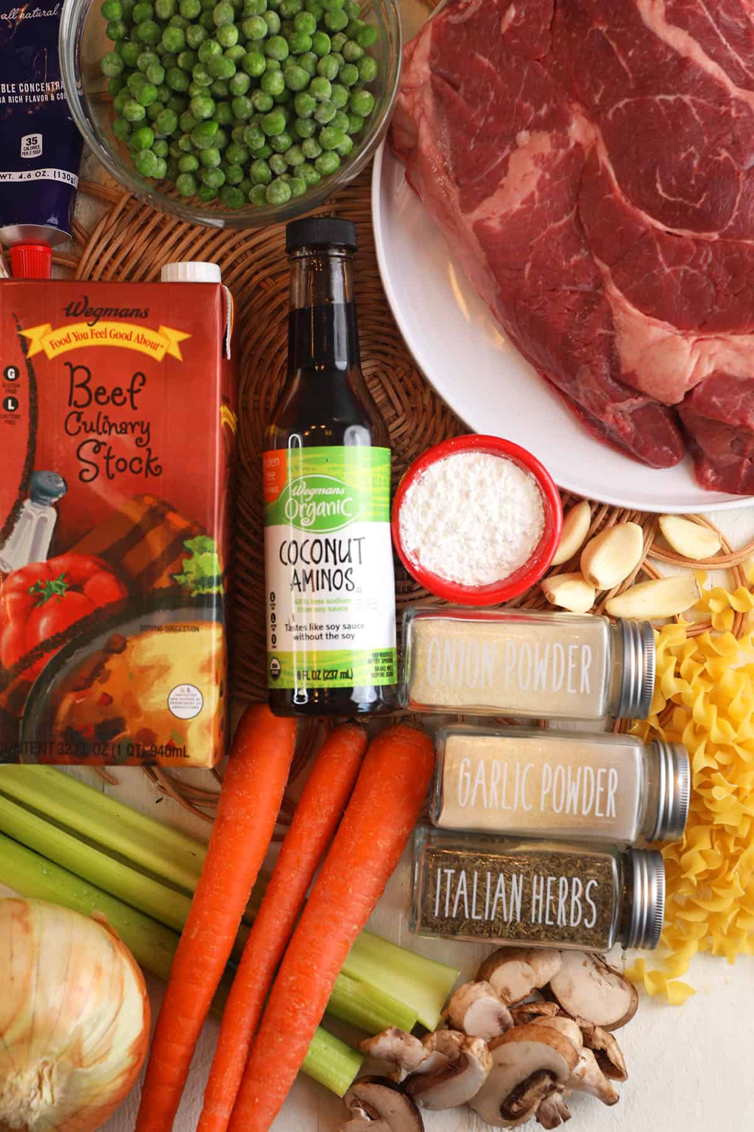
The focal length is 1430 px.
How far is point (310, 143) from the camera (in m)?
0.57
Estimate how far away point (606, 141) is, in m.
0.57
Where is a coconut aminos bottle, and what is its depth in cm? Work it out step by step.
Location: (327, 498)
Endpoints: (320, 216), (333, 712)
Span in pixels = sqrt((333 - 320)**2 + (712 - 216)**2) = 496 px
True span ~ 19.6 cm
Distance = focal length * true span / span in pixels = 1430 * 19.6 / 496 = 56.5 cm
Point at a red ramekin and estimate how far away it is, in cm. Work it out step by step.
Location: (523, 571)
Endpoints: (482, 436), (489, 604)
Span in pixels = sqrt((489 - 482)**2 + (604 - 436)**2) = 168 px
True span ~ 6.8 cm
Distance = focal length * true span / span in pixels = 1430 * 6.8 / 168 = 57.9 cm
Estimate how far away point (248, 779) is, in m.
0.60
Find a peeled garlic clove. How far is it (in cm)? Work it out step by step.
Location: (656, 598)
Endpoints: (605, 610), (699, 588)
Span in pixels = sqrt((699 - 605)**2 + (610 - 588)**2) = 97 px
True span ~ 4.2 cm
Distance = focal length * true span / span in pixels = 1430 * 4.2 / 97 = 61.9 cm
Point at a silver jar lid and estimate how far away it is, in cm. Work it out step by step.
Location: (670, 790)
Endpoints: (668, 840), (672, 743)
Span in pixels = sqrt((672 - 668)**2 + (840 - 743)**2) = 97 px
True span ~ 4.0 cm
Distance = focal length * true span / span in pixels = 1430 * 4.0 / 97 = 59.0 cm
